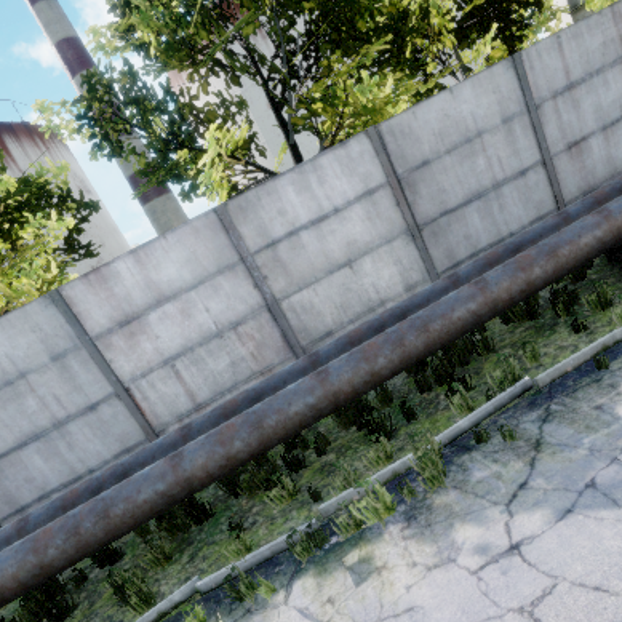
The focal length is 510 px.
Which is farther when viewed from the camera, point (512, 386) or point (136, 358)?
point (136, 358)

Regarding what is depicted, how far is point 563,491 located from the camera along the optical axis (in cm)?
424

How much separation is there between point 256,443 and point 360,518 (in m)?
1.61

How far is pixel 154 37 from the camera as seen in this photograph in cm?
1074

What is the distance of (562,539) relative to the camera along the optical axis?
378 cm

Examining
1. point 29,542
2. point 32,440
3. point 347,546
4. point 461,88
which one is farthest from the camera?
point 461,88

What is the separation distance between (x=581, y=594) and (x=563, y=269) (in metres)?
4.49

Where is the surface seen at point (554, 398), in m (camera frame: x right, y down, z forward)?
(2.79, 1.02, 5.63)

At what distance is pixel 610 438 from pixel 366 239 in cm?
558

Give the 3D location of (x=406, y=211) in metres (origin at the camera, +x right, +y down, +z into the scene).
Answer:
(1.73, -1.73, 9.30)

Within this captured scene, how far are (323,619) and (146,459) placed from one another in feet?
11.7

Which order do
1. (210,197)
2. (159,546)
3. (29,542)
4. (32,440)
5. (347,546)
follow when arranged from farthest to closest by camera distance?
(210,197), (32,440), (159,546), (29,542), (347,546)

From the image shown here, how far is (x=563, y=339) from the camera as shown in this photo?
22.4 ft

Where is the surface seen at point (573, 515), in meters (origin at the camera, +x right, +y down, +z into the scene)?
(2.17, 1.69, 3.94)

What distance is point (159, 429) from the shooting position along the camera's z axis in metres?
8.84

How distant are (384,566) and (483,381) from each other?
127 inches

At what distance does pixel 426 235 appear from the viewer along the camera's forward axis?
370 inches

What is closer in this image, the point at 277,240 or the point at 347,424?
the point at 347,424

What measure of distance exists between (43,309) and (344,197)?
520 centimetres

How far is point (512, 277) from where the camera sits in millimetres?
6583

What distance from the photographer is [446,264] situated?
956 cm

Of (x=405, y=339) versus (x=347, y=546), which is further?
(x=405, y=339)

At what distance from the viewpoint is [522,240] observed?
25.2ft
